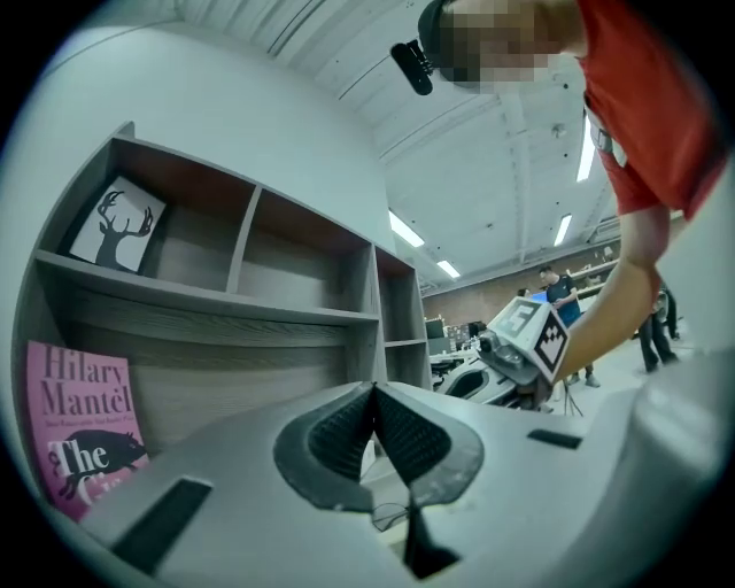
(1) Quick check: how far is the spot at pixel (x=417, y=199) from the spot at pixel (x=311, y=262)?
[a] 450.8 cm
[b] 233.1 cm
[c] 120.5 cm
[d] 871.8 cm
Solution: b
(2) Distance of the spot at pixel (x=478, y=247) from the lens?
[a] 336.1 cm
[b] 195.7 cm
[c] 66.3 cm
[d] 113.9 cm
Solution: a
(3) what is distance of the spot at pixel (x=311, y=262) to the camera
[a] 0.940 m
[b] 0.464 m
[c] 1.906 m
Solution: b
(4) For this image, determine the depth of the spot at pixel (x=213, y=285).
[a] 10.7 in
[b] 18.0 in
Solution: a
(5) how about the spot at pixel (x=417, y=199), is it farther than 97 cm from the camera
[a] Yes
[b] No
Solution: a
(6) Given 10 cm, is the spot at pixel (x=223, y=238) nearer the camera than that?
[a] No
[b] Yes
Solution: a
